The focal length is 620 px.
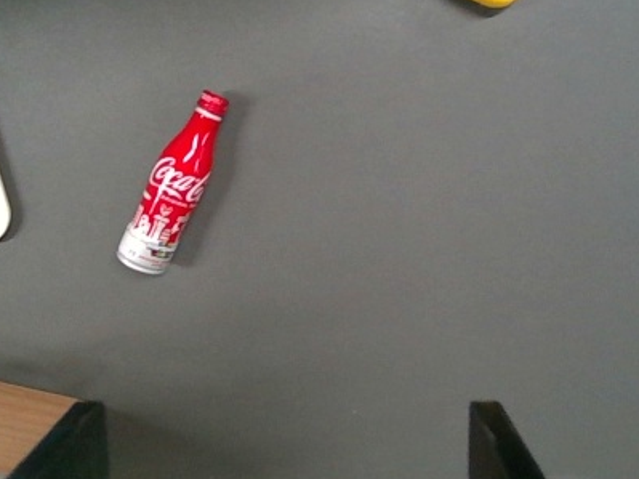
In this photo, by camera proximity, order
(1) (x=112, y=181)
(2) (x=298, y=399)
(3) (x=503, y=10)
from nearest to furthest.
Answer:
(3) (x=503, y=10), (1) (x=112, y=181), (2) (x=298, y=399)

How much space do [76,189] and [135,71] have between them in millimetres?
142

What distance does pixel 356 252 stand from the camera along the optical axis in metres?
0.66

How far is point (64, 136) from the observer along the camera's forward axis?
63.9 centimetres

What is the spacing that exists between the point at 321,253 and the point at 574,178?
27.6 centimetres

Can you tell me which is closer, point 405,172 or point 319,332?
point 405,172

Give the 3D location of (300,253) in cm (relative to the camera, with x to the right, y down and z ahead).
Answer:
(-2.1, 1.5, 66.3)

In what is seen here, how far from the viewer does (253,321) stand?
26.84 inches

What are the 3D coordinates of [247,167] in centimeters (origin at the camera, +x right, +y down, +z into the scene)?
(-7.5, -7.6, 64.2)

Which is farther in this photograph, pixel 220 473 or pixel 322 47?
pixel 220 473

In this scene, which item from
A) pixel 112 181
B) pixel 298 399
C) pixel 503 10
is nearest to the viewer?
pixel 503 10

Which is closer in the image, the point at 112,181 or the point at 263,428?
the point at 112,181

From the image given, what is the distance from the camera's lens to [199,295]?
0.68 meters

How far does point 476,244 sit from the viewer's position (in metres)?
0.66

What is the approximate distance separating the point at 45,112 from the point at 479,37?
1.485ft

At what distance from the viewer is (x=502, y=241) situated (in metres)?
0.66

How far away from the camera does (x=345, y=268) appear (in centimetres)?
66.5

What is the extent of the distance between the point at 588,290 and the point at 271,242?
345mm

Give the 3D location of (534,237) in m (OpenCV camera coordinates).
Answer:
(0.227, -0.002, 0.654)

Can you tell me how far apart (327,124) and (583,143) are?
0.27 metres

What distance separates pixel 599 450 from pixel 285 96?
1.733 ft

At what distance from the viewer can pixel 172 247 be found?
0.64 meters

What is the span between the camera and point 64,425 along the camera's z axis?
0.429ft
